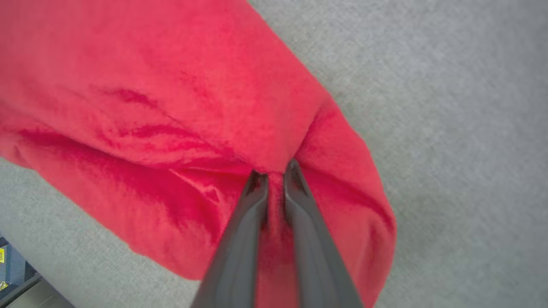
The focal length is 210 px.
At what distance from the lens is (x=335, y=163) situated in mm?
119

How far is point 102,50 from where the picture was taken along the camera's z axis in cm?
12.0

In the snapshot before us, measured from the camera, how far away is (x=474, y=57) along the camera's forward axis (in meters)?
0.13

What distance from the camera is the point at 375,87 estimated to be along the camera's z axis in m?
0.13

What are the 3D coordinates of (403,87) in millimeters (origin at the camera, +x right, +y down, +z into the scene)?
(80, -40, 126)

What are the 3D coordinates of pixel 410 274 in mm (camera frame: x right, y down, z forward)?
(92, 82, 135)

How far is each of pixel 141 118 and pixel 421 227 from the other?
0.19m

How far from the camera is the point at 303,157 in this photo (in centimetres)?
12.0

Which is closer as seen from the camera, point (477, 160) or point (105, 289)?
point (477, 160)

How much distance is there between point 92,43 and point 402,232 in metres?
0.23

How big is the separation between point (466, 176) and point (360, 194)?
0.255 ft

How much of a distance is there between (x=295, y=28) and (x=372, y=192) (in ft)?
0.34

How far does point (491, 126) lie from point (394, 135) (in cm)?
6.7

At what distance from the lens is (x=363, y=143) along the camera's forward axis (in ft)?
0.40

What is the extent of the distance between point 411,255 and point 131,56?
214 millimetres

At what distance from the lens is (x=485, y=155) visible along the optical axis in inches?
5.12

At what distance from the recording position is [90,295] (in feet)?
0.51

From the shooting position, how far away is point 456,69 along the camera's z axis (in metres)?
0.13

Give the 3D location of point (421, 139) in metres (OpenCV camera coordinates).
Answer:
(0.092, -0.008, 0.128)

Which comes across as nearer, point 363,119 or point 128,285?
point 363,119
